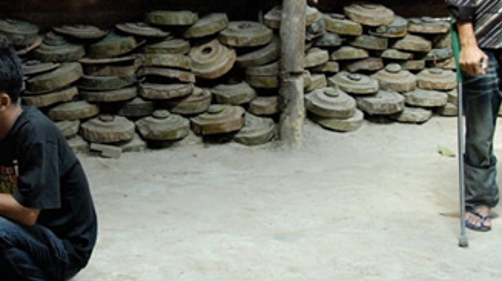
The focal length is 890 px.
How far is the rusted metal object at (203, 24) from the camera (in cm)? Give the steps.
Opposite edges: (183, 34), (228, 19)
Real size ~ 37.2 cm
Size in pixels = sqrt((228 - 183)**2 + (34 - 19)**2) = 47 px
Distance = focal length * real size / size in pixels = 890 * 37.2 / 47 = 704.4 cm
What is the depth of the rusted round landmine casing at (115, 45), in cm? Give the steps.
Opposite edges: (87, 47), (138, 44)
Real size ~ 38.3 cm
Size in pixels = sqrt((138 - 87)**2 + (47 - 44)**2) = 51 px
Distance = focal length * real size / size in pixels = 890 * 38.3 / 51 = 668.4 cm
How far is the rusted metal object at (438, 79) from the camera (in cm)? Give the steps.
Opposite edges: (415, 76), (456, 81)
Real size ~ 34.5 cm
Size in pixels = sqrt((456 - 415)**2 + (81 - 76)**2) = 41 px
Distance = focal length * real size / size in pixels = 890 * 34.5 / 41 = 748.9 cm
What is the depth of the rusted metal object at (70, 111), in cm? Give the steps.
Opposite edges: (47, 111), (100, 109)
Real size ~ 39.1 cm
Size in pixels = sqrt((100 - 47)**2 + (111 - 109)**2) = 53 px
Distance = focal length * real size / size in pixels = 890 * 39.1 / 53 = 656.6 cm
